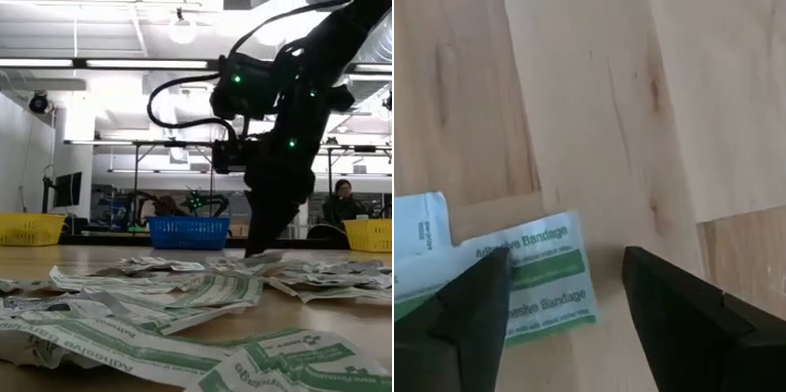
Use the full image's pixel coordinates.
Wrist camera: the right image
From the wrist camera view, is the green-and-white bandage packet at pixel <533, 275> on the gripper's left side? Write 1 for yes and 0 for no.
1
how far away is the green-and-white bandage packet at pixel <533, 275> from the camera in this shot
4.0 in
